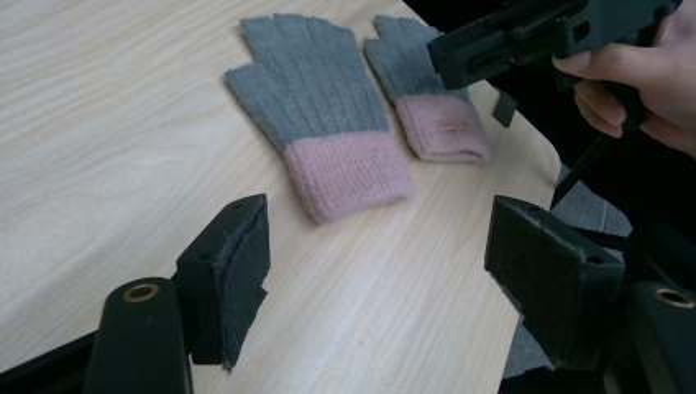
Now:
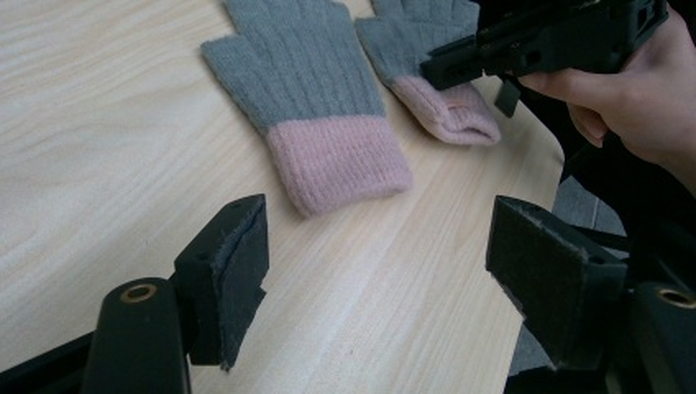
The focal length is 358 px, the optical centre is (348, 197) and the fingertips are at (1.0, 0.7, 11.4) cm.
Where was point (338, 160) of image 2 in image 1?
[347, 172]
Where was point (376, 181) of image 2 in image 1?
[381, 190]
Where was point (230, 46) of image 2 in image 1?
[250, 73]
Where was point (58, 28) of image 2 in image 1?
[106, 64]
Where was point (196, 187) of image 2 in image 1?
[223, 199]
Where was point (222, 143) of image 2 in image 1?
[245, 160]
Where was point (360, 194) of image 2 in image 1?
[367, 202]
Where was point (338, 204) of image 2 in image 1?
[348, 211]
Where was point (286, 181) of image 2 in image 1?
[301, 192]
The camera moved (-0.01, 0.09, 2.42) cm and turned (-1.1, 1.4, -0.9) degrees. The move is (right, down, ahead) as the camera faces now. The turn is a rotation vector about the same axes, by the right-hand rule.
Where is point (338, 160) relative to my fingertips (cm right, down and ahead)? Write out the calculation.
Match in image 1: (347, 172)
Lens distortion: small
With the camera's turn undone = (347, 172) rotated by (1.1, -1.4, 0.9) degrees = (339, 165)
Parallax in y = 165 - 160 = 5 px, too small to triangulate
Depth by eye ≈ 19.3 cm
Right of the camera = (x - centre x) * depth / focal length = (338 - 348) * 19.3 / 358 = -0.5 cm
Down from the camera = (y - centre y) * depth / focal length = (160 - 197) * 19.3 / 358 = -2.0 cm
Offset = (right, down, depth) - fingertips = (-0.5, -2.0, 19.3) - (1.0, 0.7, 11.4) = (-1.5, -2.7, 7.9) cm
Would closing now pinch that exact spot? no
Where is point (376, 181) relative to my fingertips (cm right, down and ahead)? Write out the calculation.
Match in image 1: (381, 190)
Lens distortion: small
With the camera's turn undone = (381, 190) rotated by (1.1, -1.4, 0.9) degrees = (372, 184)
Parallax in x = 372 - 376 = -4 px, too small to triangulate
Depth by eye ≈ 19.8 cm
Right of the camera = (x - centre x) * depth / focal length = (376 - 348) * 19.8 / 358 = 1.5 cm
Down from the camera = (y - centre y) * depth / focal length = (181 - 197) * 19.8 / 358 = -0.9 cm
Offset = (right, down, depth) - fingertips = (1.5, -0.9, 19.8) - (1.0, 0.7, 11.4) = (0.5, -1.6, 8.4) cm
Would closing now pinch that exact spot? no
